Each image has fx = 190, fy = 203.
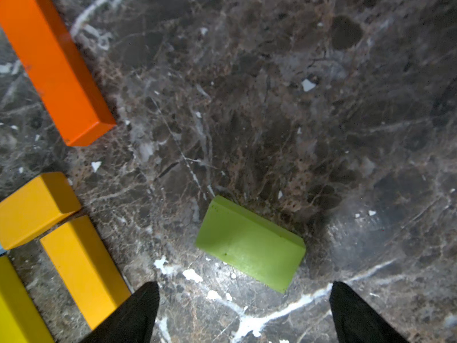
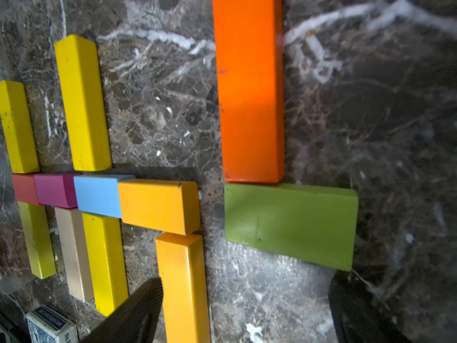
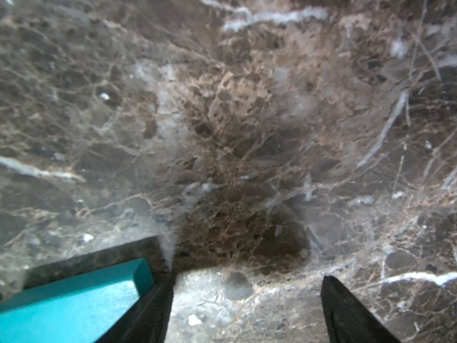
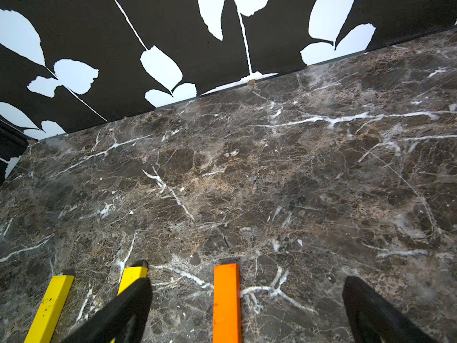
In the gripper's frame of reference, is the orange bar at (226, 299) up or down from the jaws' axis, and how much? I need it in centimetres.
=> Down by 13.2 centimeters.
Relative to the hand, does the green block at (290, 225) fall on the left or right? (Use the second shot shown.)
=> Right.
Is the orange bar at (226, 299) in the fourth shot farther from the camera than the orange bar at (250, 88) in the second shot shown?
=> Yes.
